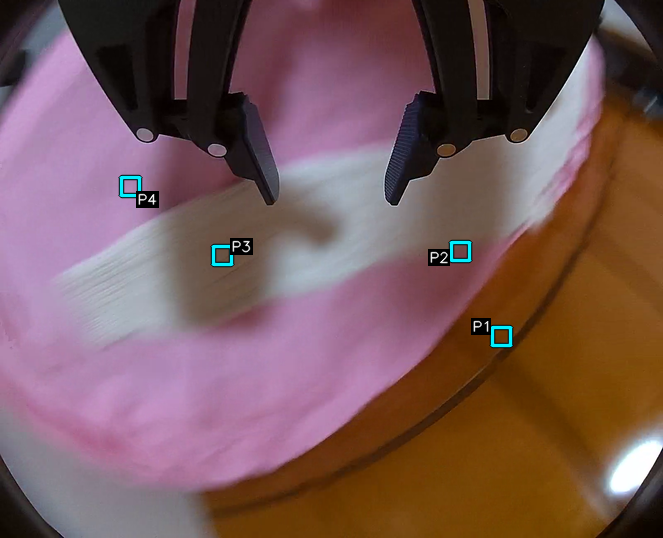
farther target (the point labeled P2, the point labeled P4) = The point labeled P2.
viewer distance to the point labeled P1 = 0.37 meters.
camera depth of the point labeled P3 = 0.18 meters.
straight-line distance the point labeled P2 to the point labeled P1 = 0.20 meters.
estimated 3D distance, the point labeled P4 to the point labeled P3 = 0.09 meters.
